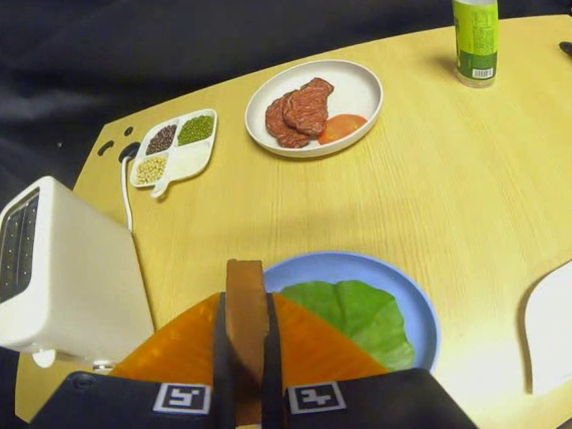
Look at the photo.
If I'm looking through this camera, how far away is point (350,38)? Tell me briefly. Somewhere near 57.0 cm.
If I'm looking through this camera, how far away is the blue plate located at (344,264)? Tell me briefly. Somewhere near 31.2 cm.
If I'm looking through this camera, how far away is the drink bottle located at (474,22)? Tell me briefly. Somewhere near 29.1 cm.
If I'm looking through this camera, how far away is the white toaster located at (63,287)? Tell me briefly. Somewhere near 23.3 cm.
If I'm looking through this camera, how far away is point (357,224)? Tell me briefly. Somewhere near 36.0 cm.
